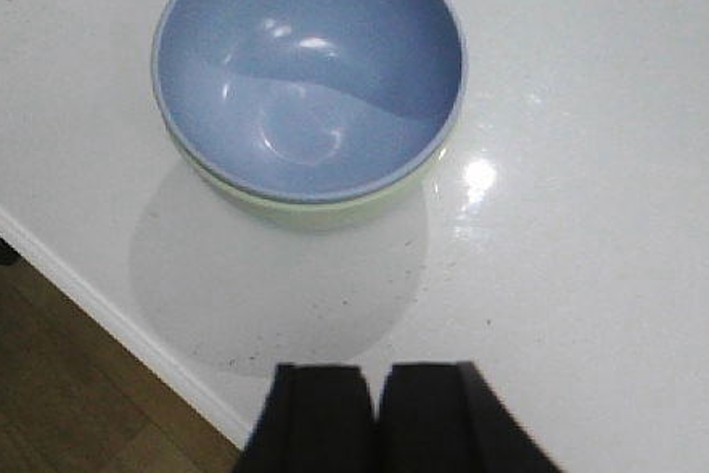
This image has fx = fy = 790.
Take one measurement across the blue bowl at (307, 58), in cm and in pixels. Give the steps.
Actual size ≈ 13.4 cm
Opposite edges: (153, 68), (463, 68)
Apparent size = 463 - 153 = 310 px
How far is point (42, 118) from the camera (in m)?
0.411
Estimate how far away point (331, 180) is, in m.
0.376
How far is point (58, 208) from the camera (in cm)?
38.5
